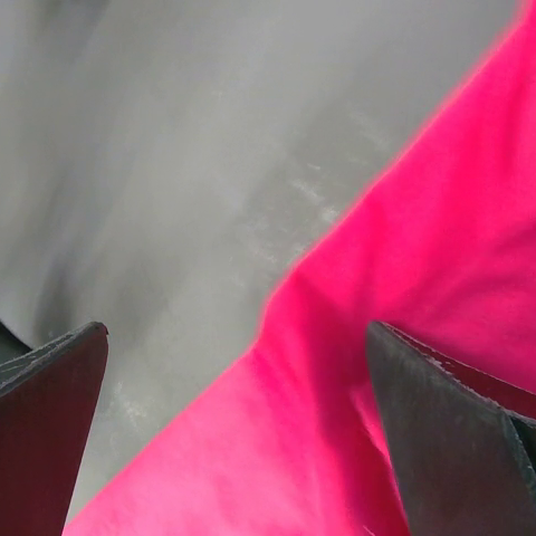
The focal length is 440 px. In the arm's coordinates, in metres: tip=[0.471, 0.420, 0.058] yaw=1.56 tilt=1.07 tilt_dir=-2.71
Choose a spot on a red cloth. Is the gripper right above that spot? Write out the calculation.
Red cloth: at (471, 248)
Where the gripper would land: (259, 328)
Gap right in the image ≈ 0.070 m
Gap up in the image ≈ 0.027 m
Image right, in the arm's axes = (cos(yaw), sin(yaw)) = (cos(1.56), sin(1.56)) = (0.011, 1.000)
Image up, in the arm's axes = (-sin(yaw), cos(yaw)) = (-1.000, 0.011)
Move = gap right × image right + gap up × image up = 0.070 × (0.011, 1.000) + 0.027 × (-1.000, 0.011) = (-0.026, 0.070) m
Goal = tip + move = (0.471, 0.420) + (-0.026, 0.070) = (0.445, 0.490) m
Length of the move = √((-0.026)² + 0.070²) = 0.075 m
Lined up (within 0.02 m)? 0.075 ≥ 0.02, so no
